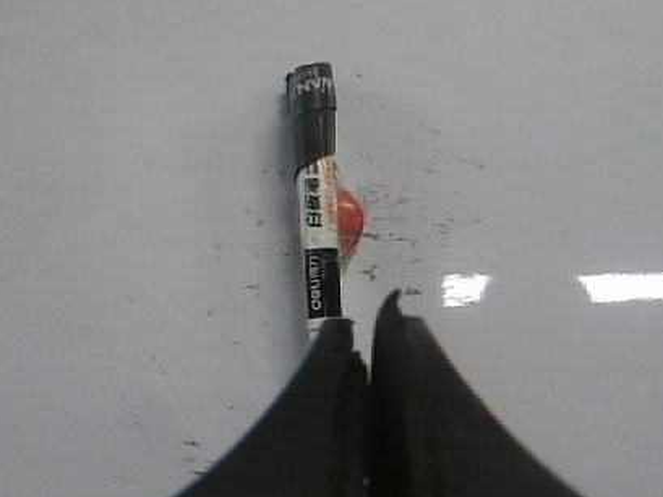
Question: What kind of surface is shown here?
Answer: It is a glossy, pale surface like a whiteboard, with small dark smudges on it and bright reflections.

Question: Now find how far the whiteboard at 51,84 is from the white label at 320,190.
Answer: 5.4 in

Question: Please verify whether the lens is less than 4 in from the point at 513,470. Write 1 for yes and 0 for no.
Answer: 1

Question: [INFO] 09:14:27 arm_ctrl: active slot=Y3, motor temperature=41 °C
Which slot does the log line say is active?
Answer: Slot Y3

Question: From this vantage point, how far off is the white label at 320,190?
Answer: 12.8 in

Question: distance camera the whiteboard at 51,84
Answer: 14.4 in

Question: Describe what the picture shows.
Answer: A dark gripper reaches toward a black-and-white marker on a shiny pale surface, with a small red object beside the marker and dark smudges scattered around.

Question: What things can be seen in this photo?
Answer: There is a black-and-white marker, a small red object partly hidden behind it, and the dark gripper fingers.

